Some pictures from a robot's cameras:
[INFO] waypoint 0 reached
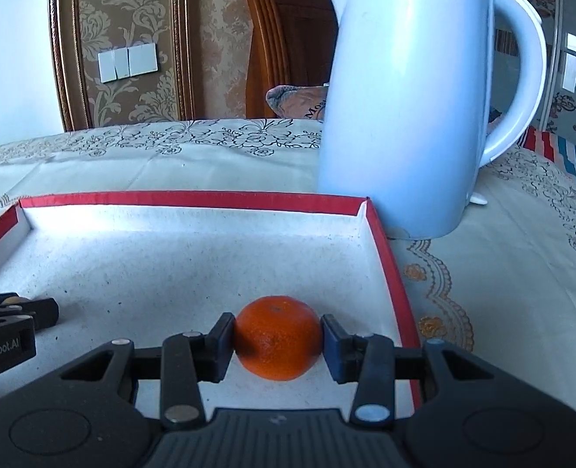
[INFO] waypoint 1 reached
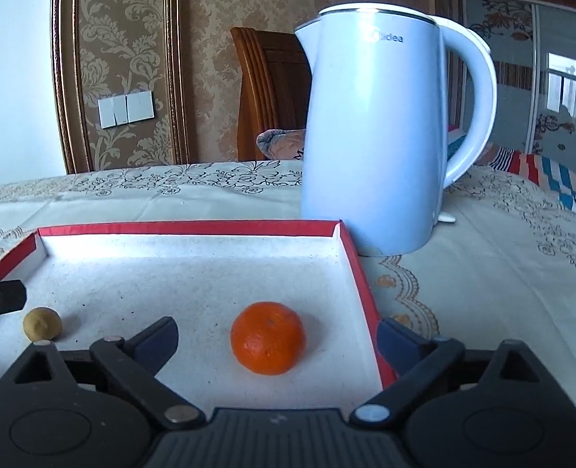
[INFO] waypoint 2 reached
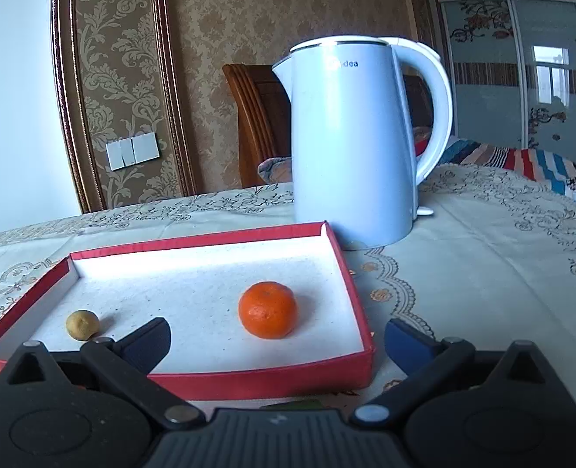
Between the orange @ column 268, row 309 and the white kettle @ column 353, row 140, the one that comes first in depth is the orange.
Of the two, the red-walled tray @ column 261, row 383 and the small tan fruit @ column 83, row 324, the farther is the small tan fruit.
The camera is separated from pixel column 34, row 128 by 731 mm.
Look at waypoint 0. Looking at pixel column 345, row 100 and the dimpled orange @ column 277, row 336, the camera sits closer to the dimpled orange @ column 277, row 336.
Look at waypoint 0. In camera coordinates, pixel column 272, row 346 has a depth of 117 mm.
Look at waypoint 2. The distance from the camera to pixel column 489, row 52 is 2467 mm.
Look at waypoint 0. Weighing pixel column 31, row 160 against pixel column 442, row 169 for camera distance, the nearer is pixel column 442, row 169.
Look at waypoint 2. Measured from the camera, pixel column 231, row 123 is 1229 mm away.
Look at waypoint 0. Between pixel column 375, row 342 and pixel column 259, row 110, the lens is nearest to pixel column 375, row 342.
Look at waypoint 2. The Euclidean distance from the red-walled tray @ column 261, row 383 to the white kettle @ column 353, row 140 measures 252 mm.
